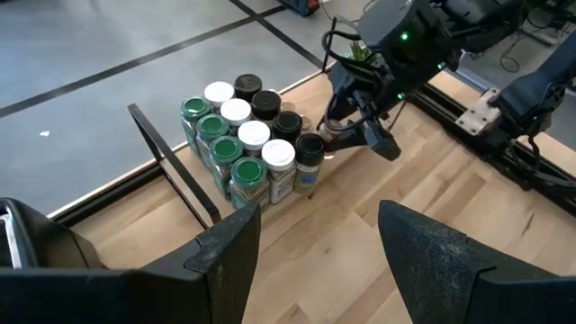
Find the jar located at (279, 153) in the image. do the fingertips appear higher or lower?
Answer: lower
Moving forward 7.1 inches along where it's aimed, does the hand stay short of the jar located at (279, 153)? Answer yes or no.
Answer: yes
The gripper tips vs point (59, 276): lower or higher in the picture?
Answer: higher
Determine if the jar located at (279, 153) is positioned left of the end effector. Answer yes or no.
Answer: yes
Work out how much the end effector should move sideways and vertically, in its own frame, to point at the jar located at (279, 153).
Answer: 1.0 inches left / 2.5 inches down
